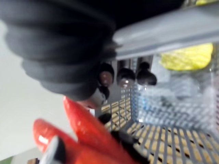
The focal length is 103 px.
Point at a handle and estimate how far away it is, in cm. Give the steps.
Position in the image: (164, 30)
Endpoints: (164, 14), (171, 49)
Size in pixels = sqrt((171 - 164)^2 + (49 - 14)^2) = 36 px
Real size: about 1.7 cm
Distance = focal length * real size / size in pixels = 103 * 1.7 / 36 = 4.9 cm
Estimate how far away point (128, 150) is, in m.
0.125
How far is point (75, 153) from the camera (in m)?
0.088
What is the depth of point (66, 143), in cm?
9.1
